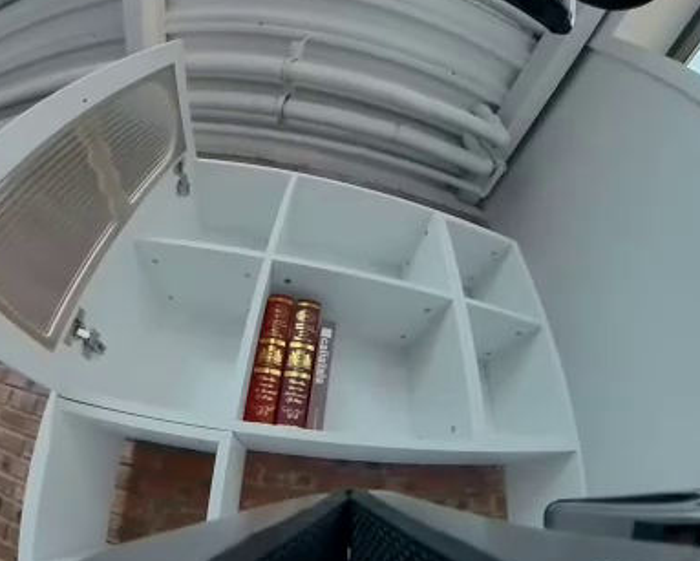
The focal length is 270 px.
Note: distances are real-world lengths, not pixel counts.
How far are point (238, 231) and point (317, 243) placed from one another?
0.813ft

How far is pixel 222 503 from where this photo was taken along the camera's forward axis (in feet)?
0.810

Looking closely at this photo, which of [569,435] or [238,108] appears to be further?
[238,108]

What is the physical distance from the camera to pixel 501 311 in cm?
60.8

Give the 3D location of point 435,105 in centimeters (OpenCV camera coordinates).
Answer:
(35.2, -75.1, 110.9)

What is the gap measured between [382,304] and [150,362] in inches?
21.51

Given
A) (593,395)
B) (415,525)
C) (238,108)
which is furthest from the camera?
(238,108)

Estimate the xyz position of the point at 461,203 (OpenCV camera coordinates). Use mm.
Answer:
(628, -456, 1561)

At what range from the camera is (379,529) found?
0.211 ft

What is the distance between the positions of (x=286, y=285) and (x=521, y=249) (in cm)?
116.6

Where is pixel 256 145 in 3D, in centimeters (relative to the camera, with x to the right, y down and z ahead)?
(-44.4, -68.0, 132.2)

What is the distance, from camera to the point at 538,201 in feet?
3.895

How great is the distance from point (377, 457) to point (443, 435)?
0.142 m

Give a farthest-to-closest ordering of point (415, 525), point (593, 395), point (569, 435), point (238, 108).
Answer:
point (238, 108) > point (593, 395) > point (569, 435) > point (415, 525)

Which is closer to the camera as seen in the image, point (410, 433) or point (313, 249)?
point (410, 433)

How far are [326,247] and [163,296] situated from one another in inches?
19.54

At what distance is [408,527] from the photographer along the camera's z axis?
5.7 cm

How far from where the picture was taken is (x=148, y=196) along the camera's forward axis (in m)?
0.503

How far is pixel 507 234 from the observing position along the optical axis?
1.354 m

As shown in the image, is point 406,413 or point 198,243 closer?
point 198,243

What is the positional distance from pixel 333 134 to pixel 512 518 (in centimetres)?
158.8

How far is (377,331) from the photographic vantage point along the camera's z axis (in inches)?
27.08

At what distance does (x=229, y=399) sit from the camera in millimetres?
332
